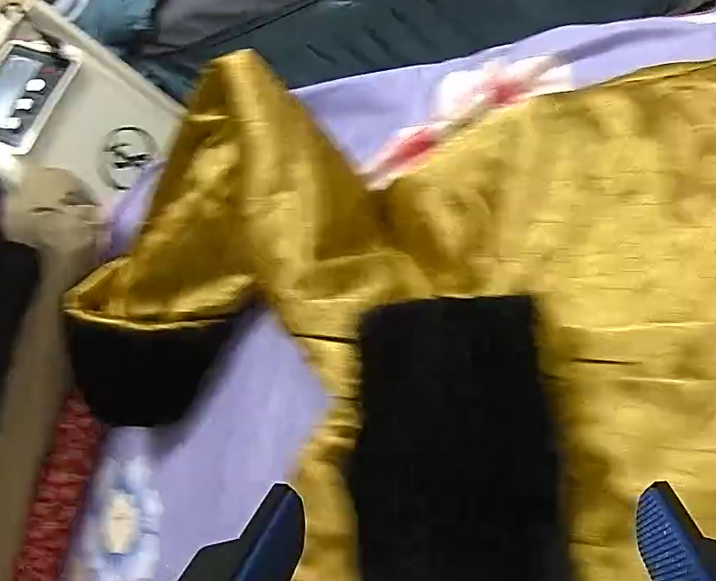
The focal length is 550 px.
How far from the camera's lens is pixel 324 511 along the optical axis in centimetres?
27.4

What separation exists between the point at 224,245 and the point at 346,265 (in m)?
0.121

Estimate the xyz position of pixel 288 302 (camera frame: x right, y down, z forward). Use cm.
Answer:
(-3.6, 0.6, 28.8)

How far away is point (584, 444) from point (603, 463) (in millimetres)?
12

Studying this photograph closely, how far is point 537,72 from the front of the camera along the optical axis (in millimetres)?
342

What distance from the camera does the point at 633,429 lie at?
0.209 metres

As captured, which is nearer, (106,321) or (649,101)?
(649,101)

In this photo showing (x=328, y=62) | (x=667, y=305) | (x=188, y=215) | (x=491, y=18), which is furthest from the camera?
(x=328, y=62)

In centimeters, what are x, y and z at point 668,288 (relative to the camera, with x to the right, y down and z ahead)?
(13.8, -0.3, 21.9)

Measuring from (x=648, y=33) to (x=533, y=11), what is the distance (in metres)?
0.545

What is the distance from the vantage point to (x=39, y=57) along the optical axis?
0.908 metres

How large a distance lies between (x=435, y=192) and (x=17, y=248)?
35.3 centimetres

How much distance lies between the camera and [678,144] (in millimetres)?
242

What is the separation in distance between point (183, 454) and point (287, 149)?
252 mm

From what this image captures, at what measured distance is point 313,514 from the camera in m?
0.276

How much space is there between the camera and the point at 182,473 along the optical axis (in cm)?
40.3

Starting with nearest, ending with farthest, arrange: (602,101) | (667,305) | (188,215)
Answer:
1. (667,305)
2. (602,101)
3. (188,215)

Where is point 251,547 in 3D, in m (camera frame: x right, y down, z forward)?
(-0.020, 0.044, 0.088)

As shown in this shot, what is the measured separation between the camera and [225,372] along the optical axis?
41.5 centimetres

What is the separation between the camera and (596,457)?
21.4 centimetres

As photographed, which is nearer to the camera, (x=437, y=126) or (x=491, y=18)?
(x=437, y=126)

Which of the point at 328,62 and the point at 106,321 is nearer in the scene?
the point at 106,321

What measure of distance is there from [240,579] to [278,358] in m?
0.306
